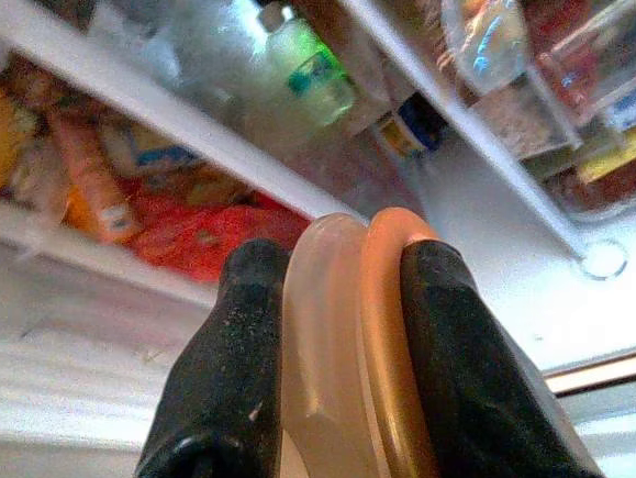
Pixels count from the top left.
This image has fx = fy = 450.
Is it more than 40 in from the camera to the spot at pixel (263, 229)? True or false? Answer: false
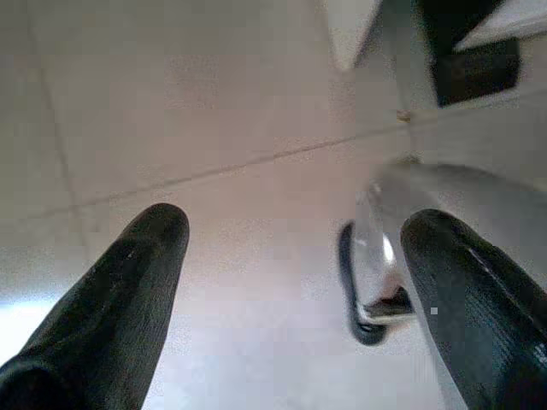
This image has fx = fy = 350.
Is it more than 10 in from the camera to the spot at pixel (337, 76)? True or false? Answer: true
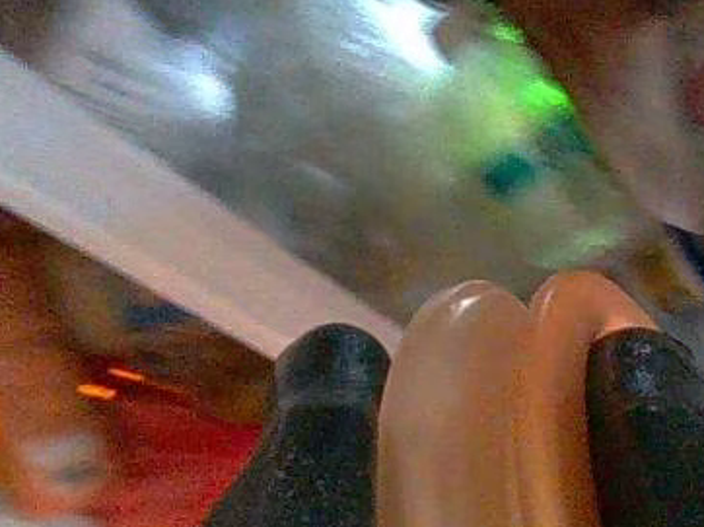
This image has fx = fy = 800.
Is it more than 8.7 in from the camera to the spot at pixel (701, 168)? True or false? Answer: true
